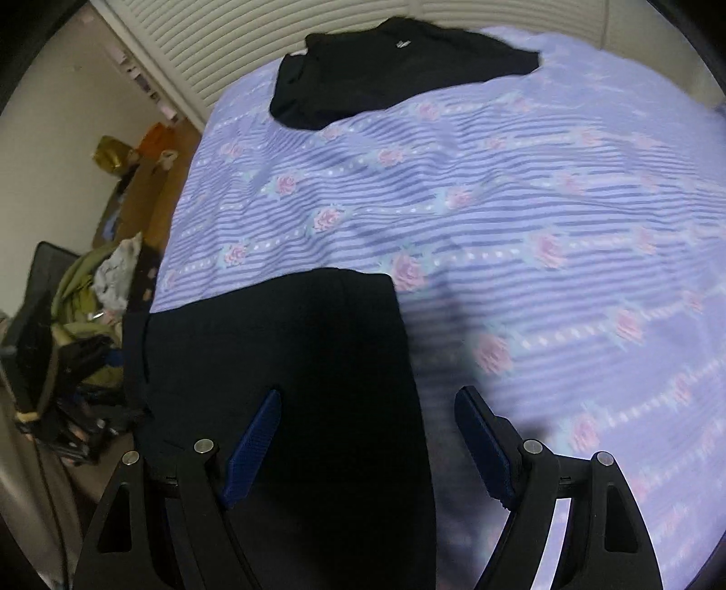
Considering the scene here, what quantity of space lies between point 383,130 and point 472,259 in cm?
13.6

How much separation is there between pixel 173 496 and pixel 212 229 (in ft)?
0.865

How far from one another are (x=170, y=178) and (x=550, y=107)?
6.630ft

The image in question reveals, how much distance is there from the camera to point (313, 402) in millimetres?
147

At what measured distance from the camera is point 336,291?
163mm

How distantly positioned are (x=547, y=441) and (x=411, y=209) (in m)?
0.174

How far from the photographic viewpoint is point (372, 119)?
207mm

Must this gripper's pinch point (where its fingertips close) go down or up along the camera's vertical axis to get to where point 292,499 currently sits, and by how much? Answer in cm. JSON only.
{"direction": "down", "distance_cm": 7.2}

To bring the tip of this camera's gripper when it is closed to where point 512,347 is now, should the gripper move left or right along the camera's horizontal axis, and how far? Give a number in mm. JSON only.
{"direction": "right", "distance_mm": 86}

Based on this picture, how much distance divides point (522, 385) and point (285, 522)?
16.1 cm

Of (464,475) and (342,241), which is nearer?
(464,475)

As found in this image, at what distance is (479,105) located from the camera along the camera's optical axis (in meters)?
0.182

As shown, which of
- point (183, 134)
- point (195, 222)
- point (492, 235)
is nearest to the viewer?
point (492, 235)

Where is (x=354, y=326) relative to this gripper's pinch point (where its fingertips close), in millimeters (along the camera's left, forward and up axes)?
(4, 28, 28)

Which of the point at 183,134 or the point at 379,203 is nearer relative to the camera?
the point at 379,203

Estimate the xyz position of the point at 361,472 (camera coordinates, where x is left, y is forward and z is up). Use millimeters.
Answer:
(-1, 129, -83)

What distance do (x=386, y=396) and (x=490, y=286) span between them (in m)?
0.089

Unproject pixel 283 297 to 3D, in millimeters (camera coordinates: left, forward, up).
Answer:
(47, 170, 8)

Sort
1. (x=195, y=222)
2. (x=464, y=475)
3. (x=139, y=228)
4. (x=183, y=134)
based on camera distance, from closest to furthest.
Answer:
(x=464, y=475)
(x=195, y=222)
(x=139, y=228)
(x=183, y=134)

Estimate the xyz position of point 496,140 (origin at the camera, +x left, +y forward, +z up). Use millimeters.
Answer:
(-109, 177, 137)

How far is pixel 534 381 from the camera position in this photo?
0.134 metres

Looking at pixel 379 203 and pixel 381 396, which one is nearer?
pixel 381 396

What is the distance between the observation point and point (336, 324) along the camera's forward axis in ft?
0.520

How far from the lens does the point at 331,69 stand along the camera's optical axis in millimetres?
254

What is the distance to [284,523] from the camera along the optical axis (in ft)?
0.431

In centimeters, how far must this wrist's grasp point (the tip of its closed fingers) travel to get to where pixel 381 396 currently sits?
2.0

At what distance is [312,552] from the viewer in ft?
0.401
